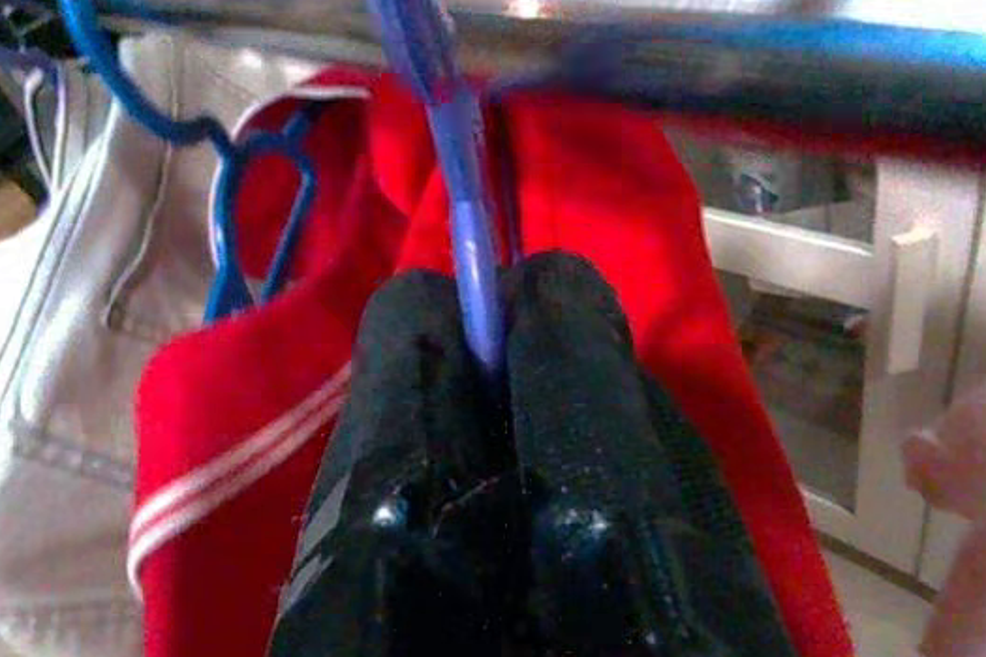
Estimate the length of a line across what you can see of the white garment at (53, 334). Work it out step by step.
Real size ≈ 16.7 cm
Opposite edges: (2, 637), (85, 147)
Size in the image = sqrt((85 - 2)^2 + (637 - 147)^2) = 497 px
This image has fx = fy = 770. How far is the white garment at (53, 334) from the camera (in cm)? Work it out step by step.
Depth = focal length * real size / size in the image = 770 * 16.7 / 497 = 25.9 cm
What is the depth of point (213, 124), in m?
0.198
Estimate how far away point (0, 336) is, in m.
0.257
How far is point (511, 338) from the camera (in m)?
0.076
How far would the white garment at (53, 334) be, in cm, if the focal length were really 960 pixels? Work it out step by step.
Depth = focal length * real size / size in the image = 960 * 16.7 / 497 = 32.3 cm
